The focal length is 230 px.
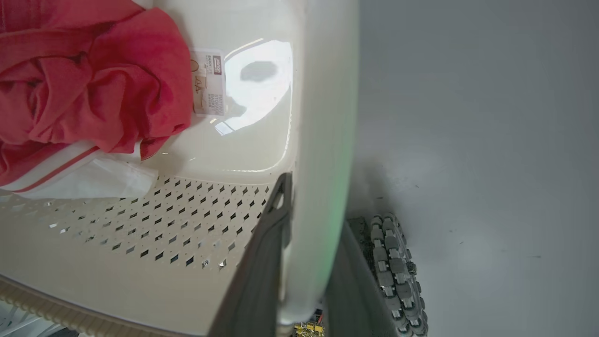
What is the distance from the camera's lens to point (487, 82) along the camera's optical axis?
1.124 feet

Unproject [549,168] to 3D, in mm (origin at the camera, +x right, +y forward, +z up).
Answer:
(428, 376, -3)

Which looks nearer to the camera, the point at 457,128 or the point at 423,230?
the point at 457,128

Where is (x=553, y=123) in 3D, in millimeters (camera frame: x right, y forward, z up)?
(400, 344, 67)

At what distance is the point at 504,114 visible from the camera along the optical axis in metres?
0.356

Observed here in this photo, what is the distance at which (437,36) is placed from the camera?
0.330 m

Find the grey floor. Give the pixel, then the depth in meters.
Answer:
(468, 140), 0.388 meters

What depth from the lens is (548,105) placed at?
1.099 ft

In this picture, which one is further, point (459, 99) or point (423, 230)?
point (423, 230)

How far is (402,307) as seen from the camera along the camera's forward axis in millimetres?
331

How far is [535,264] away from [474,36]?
1.620ft

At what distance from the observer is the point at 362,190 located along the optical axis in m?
0.480

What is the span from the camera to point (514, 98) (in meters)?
0.344

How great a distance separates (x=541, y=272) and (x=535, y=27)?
499 millimetres

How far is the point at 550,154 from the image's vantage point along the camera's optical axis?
14.39 inches

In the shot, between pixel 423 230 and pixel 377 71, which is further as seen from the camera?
pixel 423 230

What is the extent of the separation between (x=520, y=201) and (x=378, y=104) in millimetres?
325

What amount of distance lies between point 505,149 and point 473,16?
221 millimetres
